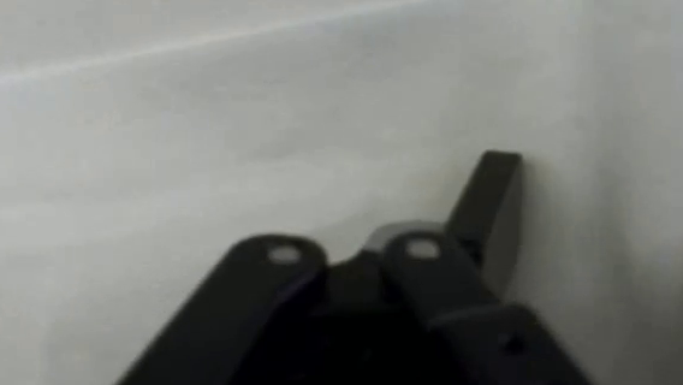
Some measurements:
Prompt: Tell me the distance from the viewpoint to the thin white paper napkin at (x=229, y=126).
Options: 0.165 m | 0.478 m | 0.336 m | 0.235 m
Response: 0.165 m

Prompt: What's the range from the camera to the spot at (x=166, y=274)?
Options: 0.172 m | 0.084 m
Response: 0.172 m

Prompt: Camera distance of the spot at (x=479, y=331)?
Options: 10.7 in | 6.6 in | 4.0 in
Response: 4.0 in

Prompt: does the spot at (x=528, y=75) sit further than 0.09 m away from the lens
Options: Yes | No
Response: Yes

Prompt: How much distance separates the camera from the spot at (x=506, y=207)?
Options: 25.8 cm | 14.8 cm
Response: 14.8 cm

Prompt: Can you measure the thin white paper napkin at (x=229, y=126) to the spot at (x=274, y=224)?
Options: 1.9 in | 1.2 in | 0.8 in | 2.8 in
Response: 0.8 in

